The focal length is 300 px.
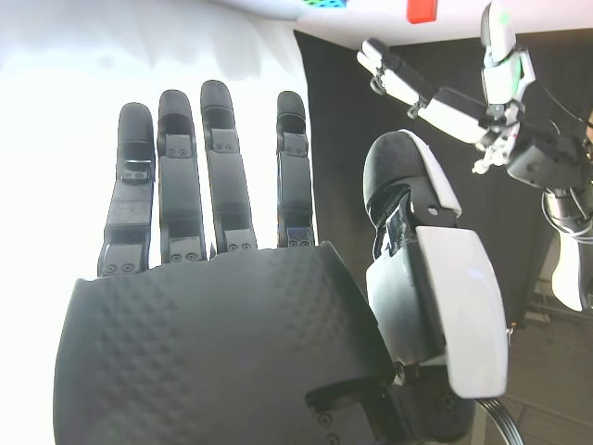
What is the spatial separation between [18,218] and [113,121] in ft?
0.492

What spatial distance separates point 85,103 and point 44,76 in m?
0.044

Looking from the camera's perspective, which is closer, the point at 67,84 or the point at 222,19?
the point at 67,84

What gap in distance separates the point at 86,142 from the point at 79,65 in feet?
0.278

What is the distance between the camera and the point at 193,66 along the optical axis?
410mm

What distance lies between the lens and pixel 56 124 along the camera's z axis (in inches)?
12.22

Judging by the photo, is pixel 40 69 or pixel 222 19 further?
pixel 222 19

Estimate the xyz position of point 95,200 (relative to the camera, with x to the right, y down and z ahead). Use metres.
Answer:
(-0.247, -0.047, 0.353)

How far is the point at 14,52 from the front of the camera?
275mm

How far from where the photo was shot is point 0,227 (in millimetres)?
291

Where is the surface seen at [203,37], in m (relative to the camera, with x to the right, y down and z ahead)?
(-0.138, -0.294, 0.418)

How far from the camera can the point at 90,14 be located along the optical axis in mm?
318

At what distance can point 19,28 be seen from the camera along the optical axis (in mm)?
276

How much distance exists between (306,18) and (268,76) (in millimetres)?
136

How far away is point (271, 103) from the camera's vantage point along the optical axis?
53.1 centimetres

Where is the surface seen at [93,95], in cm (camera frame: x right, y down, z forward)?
(-23.8, -16.6, 32.9)

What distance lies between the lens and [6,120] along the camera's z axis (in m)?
0.281

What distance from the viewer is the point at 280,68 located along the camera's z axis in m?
0.540

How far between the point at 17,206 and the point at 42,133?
8.3 centimetres

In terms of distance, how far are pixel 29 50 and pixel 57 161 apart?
11.5 centimetres
